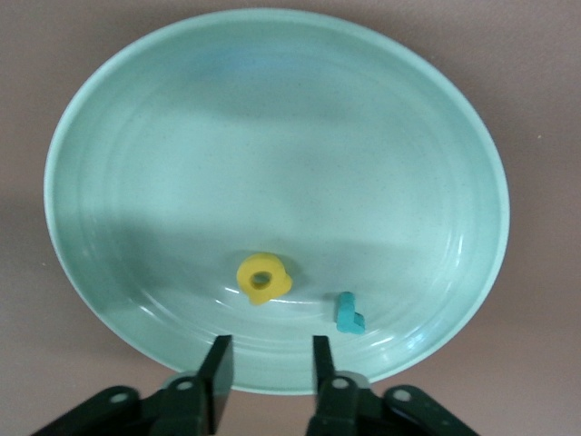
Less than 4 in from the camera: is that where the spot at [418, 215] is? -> no
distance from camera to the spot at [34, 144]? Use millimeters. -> Close to 156 mm.
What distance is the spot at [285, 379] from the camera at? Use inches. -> That's 8 in.
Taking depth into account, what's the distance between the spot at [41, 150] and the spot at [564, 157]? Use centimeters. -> About 23 cm.
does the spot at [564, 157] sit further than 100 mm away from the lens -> yes
